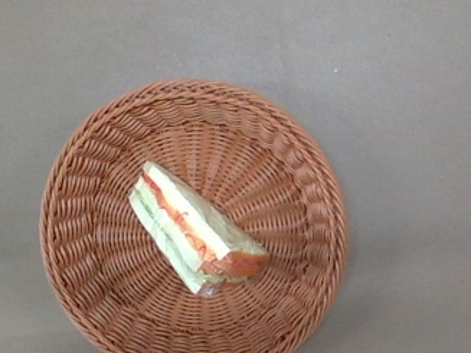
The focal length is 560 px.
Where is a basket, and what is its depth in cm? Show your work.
Pixel: (212, 133)
Endpoints: (41, 231), (346, 231)
Size in the image = 346 - 41 = 305 px
Actual size: about 28.9 cm
Depth = focal length * actual size / size in the image = 560 * 28.9 / 305 = 53.1 cm
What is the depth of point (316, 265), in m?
0.553
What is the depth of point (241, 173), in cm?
55.7
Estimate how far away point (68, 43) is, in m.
0.548
